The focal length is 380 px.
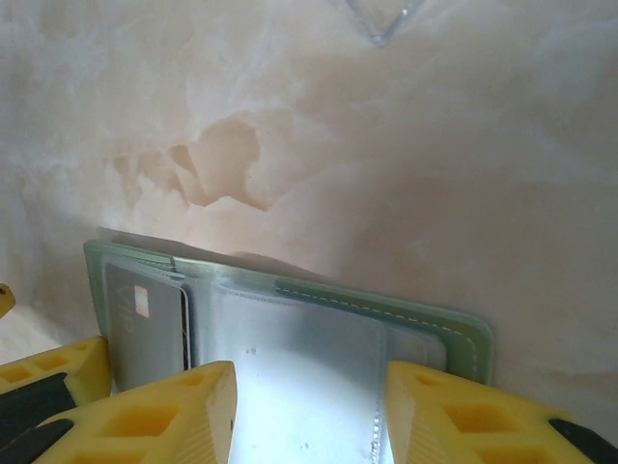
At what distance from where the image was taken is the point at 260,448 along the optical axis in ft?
0.430

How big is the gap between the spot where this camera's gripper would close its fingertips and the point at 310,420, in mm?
30

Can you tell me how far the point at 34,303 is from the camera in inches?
8.54

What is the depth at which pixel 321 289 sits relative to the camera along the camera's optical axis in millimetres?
106

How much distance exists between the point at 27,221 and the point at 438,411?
0.228m

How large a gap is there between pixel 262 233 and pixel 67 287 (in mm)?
136

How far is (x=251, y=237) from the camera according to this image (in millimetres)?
118

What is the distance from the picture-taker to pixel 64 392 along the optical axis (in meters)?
0.132

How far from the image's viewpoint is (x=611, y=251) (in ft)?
0.229

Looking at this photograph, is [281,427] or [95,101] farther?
[95,101]

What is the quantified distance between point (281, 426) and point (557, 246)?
0.096 meters

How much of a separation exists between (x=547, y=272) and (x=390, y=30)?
62 mm

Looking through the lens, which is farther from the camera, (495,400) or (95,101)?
(95,101)

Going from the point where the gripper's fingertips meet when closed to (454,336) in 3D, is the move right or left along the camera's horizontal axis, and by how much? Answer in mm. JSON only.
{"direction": "right", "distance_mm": 33}

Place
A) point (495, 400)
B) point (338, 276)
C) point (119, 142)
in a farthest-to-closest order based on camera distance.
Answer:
point (119, 142) > point (338, 276) > point (495, 400)

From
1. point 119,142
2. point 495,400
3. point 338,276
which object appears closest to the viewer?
point 495,400

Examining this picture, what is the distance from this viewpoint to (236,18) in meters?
0.109

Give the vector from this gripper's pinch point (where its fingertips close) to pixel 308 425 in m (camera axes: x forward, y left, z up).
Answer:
(0.023, 0.001, -0.023)

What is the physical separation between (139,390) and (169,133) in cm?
8.8

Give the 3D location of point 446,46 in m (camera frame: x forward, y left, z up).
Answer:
(0.080, -0.029, 0.040)

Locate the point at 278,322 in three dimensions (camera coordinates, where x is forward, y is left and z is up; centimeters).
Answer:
(11.6, 0.9, -2.6)

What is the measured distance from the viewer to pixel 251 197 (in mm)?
115

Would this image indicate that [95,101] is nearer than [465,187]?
No

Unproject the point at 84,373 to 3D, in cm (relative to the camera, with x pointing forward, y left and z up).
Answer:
(14.2, 8.5, -5.2)

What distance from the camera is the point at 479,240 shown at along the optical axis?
0.082 metres

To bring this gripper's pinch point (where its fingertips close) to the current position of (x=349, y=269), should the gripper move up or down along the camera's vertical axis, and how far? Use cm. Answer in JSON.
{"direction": "up", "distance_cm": 2.7}
